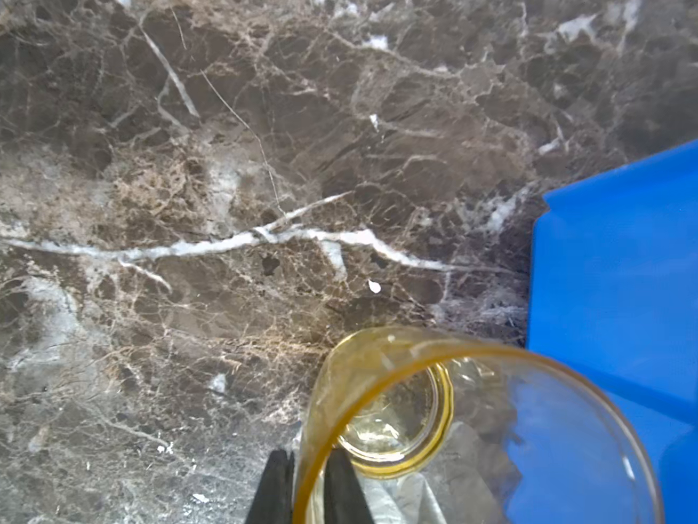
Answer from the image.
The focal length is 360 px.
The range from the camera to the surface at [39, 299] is 14.4 centimetres.
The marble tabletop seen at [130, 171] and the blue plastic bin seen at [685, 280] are 19.5 centimetres apart.
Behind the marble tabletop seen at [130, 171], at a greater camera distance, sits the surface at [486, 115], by 2.9 centimetres.
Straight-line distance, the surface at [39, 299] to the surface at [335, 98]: 15.9 centimetres.
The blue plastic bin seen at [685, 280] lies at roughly 10.4 centimetres from the camera.
